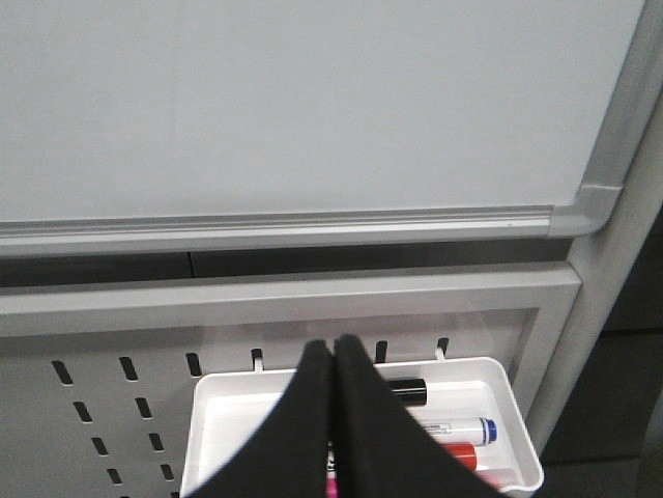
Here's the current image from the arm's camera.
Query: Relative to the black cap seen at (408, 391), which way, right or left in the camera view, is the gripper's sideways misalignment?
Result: left
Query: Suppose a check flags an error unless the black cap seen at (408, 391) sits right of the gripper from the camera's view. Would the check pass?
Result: yes
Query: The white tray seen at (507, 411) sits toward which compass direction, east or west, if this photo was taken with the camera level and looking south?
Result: west
